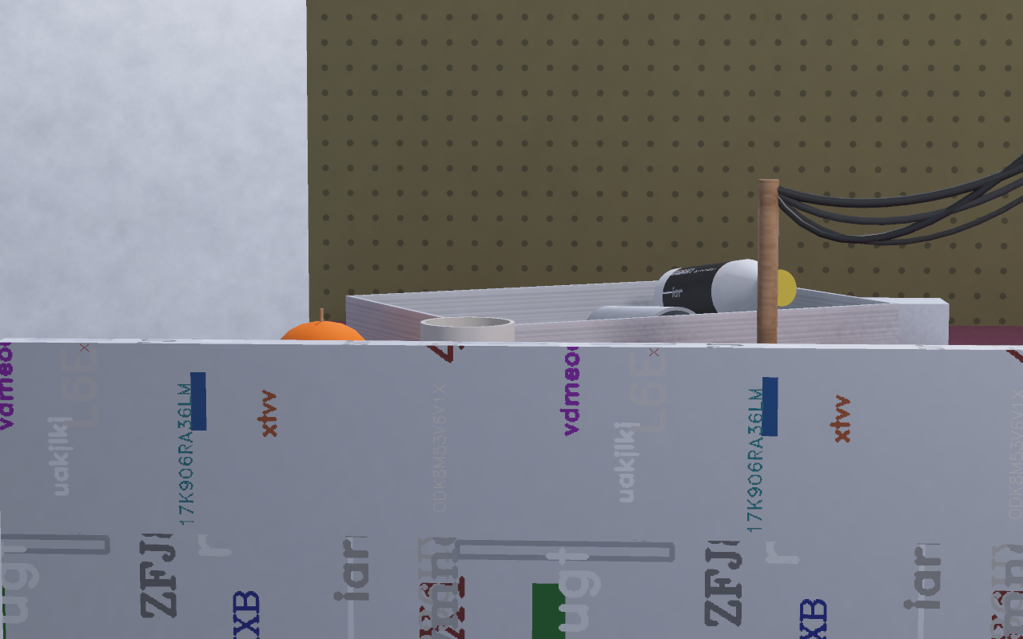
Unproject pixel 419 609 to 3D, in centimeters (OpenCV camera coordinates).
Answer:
(-5.1, 15.9, 129.5)

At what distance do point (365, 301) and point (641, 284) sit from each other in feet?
0.943

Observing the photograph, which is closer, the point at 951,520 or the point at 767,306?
the point at 951,520

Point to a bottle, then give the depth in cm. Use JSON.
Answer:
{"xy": [718, 287], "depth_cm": 194.7}

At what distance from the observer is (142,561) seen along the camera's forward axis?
4.269 ft

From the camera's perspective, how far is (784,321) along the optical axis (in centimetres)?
187.4

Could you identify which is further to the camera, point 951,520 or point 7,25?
point 7,25

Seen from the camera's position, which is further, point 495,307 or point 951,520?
point 495,307

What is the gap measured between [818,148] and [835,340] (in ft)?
1.831

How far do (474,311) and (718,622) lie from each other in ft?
2.567

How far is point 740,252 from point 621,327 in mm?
651

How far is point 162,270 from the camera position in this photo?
13.446 ft

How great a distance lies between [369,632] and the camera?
1.298 m

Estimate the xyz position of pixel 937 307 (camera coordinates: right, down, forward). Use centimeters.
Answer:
(37.3, -1.1, 205.7)

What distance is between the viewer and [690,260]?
2440 millimetres

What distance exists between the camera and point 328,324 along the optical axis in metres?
1.794

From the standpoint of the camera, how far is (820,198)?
65.74 inches

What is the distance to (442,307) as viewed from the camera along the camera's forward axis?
202.0 centimetres
